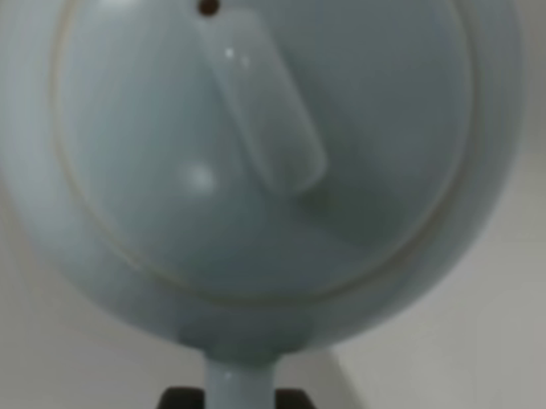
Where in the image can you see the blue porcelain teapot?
(412, 230)

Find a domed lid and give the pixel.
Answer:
[172, 178]

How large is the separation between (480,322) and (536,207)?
53 mm

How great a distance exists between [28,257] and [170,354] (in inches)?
2.82

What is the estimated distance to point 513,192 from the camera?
0.752 feet

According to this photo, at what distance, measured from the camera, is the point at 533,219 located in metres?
0.230

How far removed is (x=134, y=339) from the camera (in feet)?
1.089

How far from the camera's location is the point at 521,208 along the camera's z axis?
0.757 feet

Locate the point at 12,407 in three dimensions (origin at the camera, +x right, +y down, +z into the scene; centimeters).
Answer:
(-10.2, 8.0, 31.0)

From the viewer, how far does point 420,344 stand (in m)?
0.290

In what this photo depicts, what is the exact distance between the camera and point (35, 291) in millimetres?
318

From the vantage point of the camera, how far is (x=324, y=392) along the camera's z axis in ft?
1.144

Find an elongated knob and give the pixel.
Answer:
[267,111]

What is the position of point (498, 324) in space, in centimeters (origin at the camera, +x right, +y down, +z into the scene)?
(7.1, 3.8, 26.1)

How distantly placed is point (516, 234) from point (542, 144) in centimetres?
3.2

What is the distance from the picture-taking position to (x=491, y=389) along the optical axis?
11.01 inches
